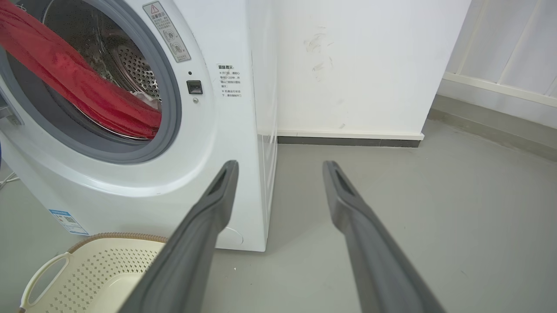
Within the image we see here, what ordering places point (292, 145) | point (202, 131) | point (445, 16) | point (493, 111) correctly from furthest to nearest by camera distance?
point (493, 111)
point (292, 145)
point (445, 16)
point (202, 131)

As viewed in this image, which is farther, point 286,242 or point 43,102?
point 286,242

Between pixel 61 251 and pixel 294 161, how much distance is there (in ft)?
2.86

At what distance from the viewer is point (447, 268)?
0.57m

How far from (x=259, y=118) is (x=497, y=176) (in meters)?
1.10

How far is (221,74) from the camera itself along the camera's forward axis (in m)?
0.32

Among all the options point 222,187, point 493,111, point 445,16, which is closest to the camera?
point 222,187

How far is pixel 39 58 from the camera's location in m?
0.28

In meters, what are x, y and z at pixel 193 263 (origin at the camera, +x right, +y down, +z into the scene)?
(-0.025, 0.034, 0.065)

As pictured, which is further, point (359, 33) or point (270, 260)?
point (359, 33)

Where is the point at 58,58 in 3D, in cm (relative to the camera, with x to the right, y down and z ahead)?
(-31.6, -13.5, 29.3)

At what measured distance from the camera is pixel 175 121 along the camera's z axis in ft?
1.29

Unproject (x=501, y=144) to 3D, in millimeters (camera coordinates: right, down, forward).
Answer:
(1175, -44, 1064)

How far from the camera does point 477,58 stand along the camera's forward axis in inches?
45.01

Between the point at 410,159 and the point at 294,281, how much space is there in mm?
773

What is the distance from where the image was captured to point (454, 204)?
0.76 metres

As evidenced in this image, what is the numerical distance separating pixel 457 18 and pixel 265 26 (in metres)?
0.79

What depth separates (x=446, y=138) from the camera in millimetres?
1115

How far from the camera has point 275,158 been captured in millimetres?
903

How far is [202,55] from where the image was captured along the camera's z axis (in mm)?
305

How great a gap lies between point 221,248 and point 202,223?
614 mm

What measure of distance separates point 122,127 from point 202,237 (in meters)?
0.45
